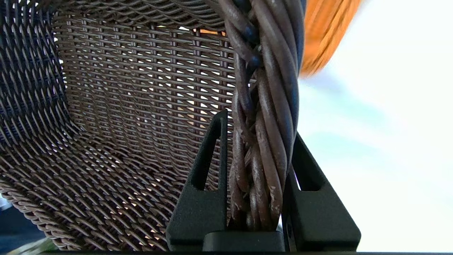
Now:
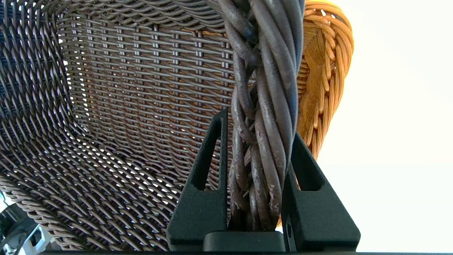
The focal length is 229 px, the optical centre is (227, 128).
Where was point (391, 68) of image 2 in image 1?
out of view
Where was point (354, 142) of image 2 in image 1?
[381, 42]
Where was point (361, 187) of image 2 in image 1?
[378, 87]
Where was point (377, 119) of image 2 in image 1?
[408, 17]
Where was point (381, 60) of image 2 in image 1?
out of view
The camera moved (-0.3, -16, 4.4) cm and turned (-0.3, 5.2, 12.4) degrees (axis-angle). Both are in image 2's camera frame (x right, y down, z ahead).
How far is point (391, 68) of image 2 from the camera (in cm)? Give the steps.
Match in image 1: out of view, so can't triangulate
Depth by eye: about 21.5 cm
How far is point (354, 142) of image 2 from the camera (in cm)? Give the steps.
Match in image 1: (381, 42)
Lens distortion: small
With the camera's turn undone = (381, 42) rotated by (0.3, -5.2, -12.4) degrees = (332, 18)
Shift in y = 18 - 142 = -124 px
Pixels from centre = 18 - 128 = -110 px
Depth = (focal length * move down - pixels from centre * move ahead) / shift = (229 * (-16) - (-110) * 4.4) / (-124) = (-3664 - (-484)) / (-124) = -3180 / (-124) = 25.6 cm
